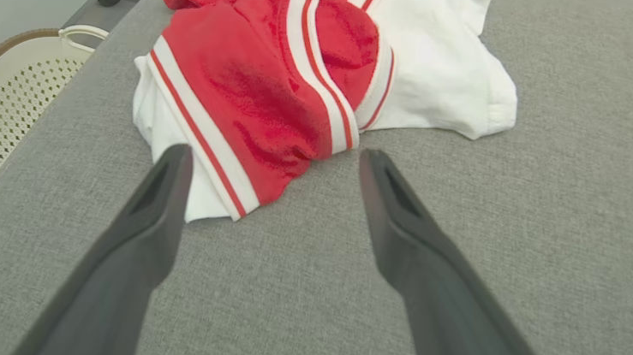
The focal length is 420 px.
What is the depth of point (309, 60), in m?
0.235
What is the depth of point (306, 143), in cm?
22.6
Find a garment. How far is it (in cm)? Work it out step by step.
Position in the image: (300, 60)
Edge pixels: (133, 106), (486, 48)
Size in the image = sqrt((486 - 133)^2 + (106 - 48)^2) = 358 px
True size: about 21.9 cm
Depth = focal length * true size / size in the image = 420 * 21.9 / 358 = 25.7 cm
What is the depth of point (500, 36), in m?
0.324
